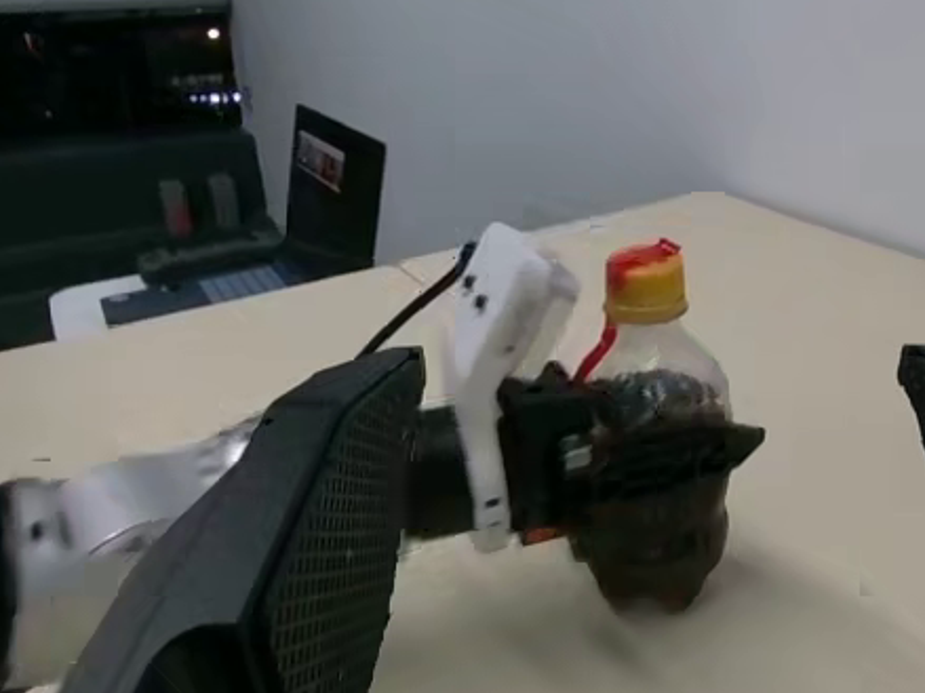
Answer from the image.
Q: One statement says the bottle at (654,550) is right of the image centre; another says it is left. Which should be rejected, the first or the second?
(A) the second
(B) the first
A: A
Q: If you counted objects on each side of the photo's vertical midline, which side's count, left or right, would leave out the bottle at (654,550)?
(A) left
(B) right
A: A
